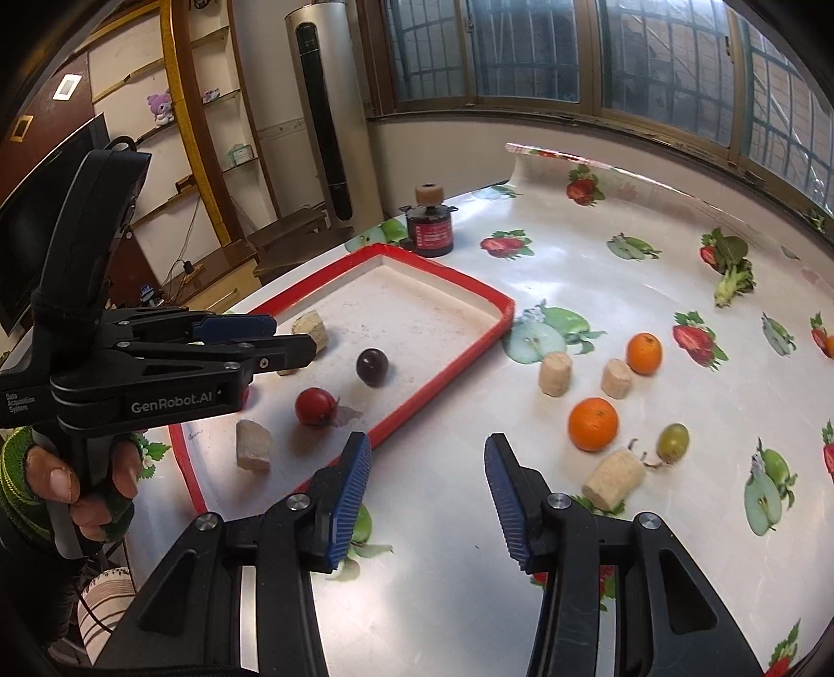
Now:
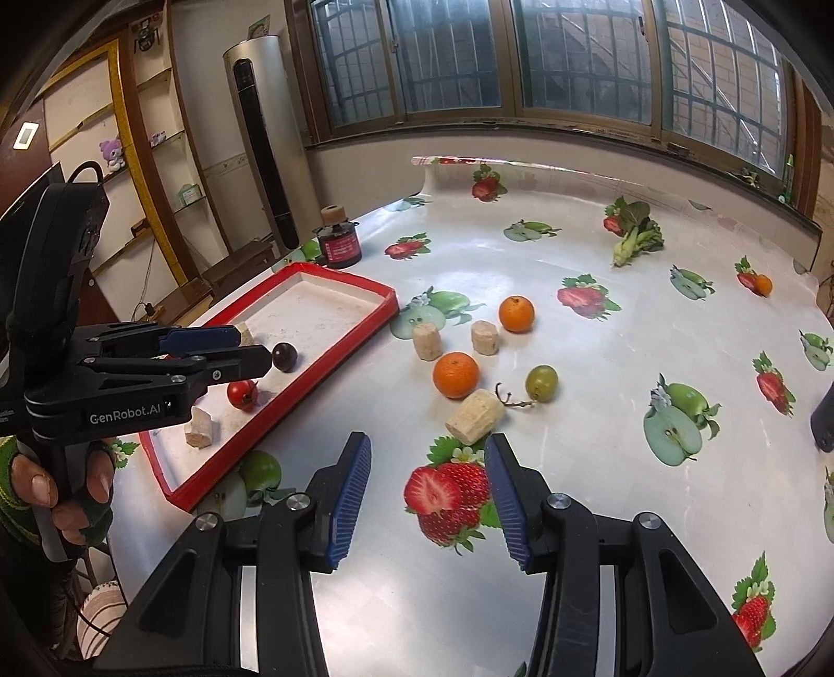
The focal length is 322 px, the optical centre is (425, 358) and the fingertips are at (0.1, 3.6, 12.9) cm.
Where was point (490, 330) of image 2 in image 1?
[626, 372]
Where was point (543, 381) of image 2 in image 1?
[678, 443]
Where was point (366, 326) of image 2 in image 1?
[483, 344]
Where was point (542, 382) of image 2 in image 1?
[676, 444]
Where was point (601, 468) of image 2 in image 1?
[708, 537]
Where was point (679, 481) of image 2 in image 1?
[761, 551]
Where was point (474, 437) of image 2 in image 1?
[614, 505]
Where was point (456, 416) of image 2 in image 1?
[600, 479]
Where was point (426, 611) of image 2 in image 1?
out of view
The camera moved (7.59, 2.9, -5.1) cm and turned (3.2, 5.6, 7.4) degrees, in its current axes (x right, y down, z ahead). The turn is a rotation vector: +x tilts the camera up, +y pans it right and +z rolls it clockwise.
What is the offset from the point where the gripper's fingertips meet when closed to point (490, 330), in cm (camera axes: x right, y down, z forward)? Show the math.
In image 1: (626, 372)
Lens distortion: too large to triangulate
Depth by eye ≈ 27.4 cm
Right of the camera = (x - centre x) × depth / focal length = (490 - 425) × 27.4 / 322 = 5.5 cm
Down from the camera = (y - centre y) × depth / focal length = (330 - 358) × 27.4 / 322 = -2.4 cm
From the fingertips = (right, down, depth) - fingertips = (5.5, -2.4, 27.4) - (0.1, 3.6, 12.9) = (5.4, -6.0, 14.5) cm
Between the fingers? no
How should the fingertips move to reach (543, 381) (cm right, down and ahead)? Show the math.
In image 1: (678, 443)
Lens distortion: too large to triangulate
Depth by eye ≈ 22.8 cm
Right of the camera ≈ 8.9 cm
Down from the camera ≈ 1.7 cm
From the fingertips = (right, down, depth) - fingertips = (8.9, 1.7, 22.8) - (0.1, 3.6, 12.9) = (8.8, -1.9, 9.9) cm
Between the fingers? no
